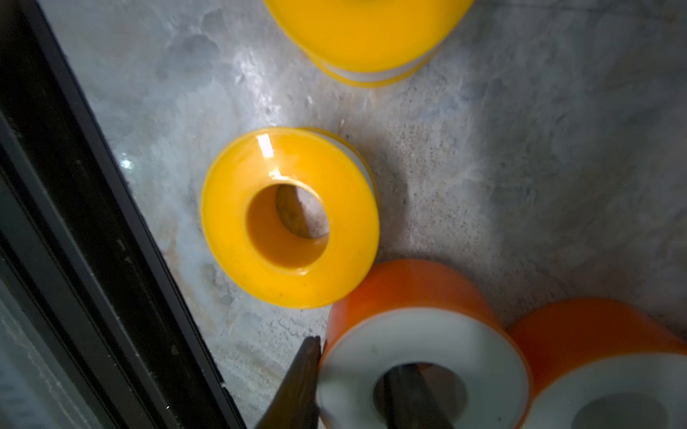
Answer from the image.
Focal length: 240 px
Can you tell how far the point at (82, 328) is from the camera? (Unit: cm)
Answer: roughly 13.1 centimeters
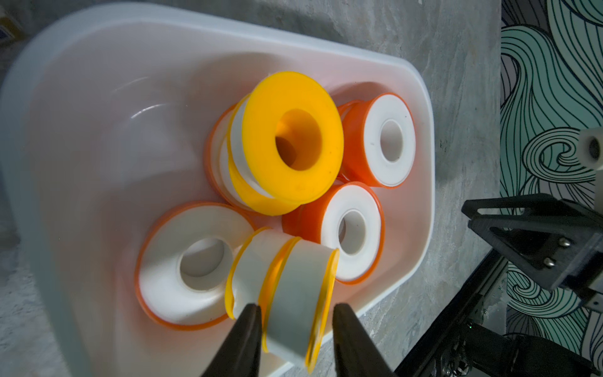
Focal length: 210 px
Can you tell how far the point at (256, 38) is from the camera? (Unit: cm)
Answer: roughly 10.1 centimeters
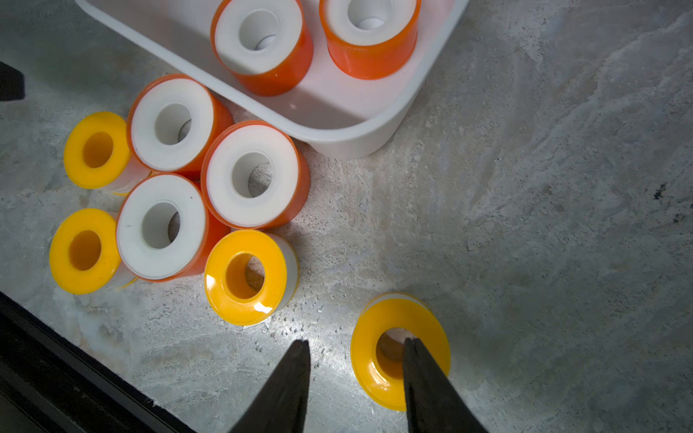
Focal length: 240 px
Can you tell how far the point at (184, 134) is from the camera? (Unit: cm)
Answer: roughly 20.4 centimeters
